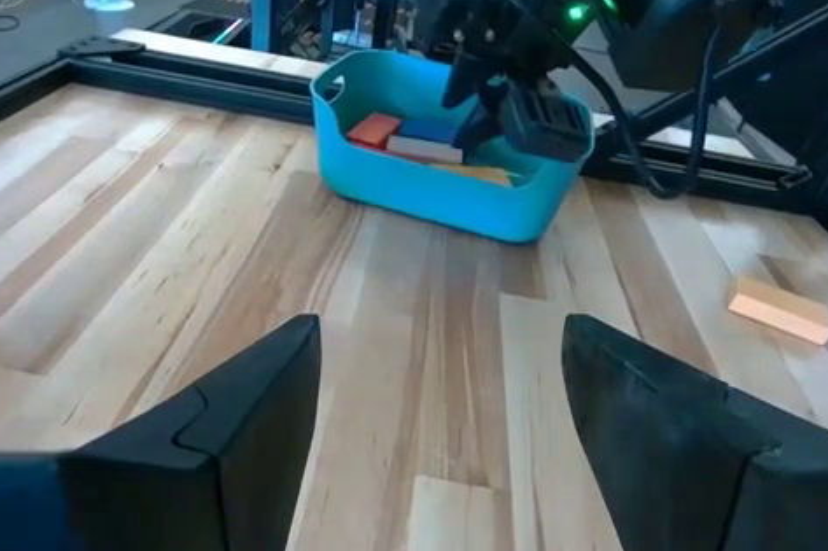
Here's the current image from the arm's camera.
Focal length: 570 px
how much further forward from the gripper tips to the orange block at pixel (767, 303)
0.248 metres
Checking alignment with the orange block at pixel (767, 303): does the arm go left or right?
Right
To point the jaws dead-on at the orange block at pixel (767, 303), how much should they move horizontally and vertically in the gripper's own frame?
0.240 metres to the right and 0.112 metres down
